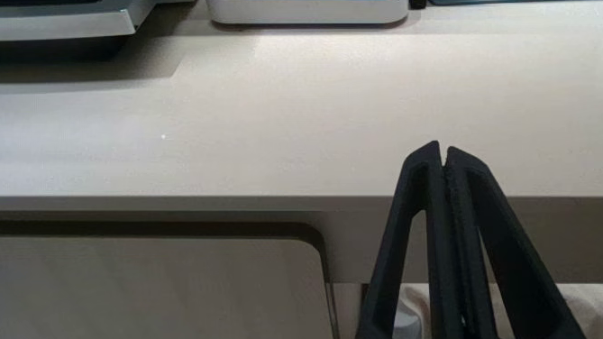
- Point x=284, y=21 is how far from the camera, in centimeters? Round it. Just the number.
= 55
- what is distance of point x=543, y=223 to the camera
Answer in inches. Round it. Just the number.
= 15
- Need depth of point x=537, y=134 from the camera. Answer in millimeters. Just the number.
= 405
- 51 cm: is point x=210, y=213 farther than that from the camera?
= No.
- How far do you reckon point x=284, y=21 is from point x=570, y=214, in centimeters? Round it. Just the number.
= 31
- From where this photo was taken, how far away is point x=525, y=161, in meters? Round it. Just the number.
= 0.39
